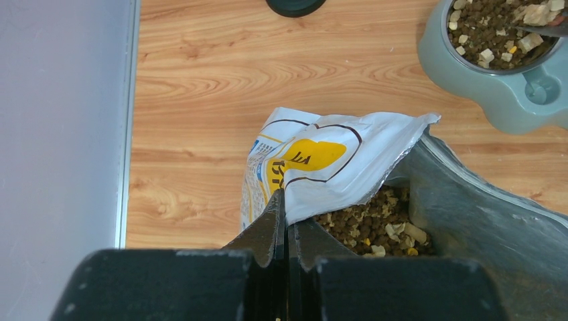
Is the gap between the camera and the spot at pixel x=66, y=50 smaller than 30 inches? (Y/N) Y
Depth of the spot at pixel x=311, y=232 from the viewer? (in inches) 3.8 inches or so.
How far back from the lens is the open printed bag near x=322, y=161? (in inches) The depth is 5.3 inches.
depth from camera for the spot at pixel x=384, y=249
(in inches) 11.2 inches, roughly.
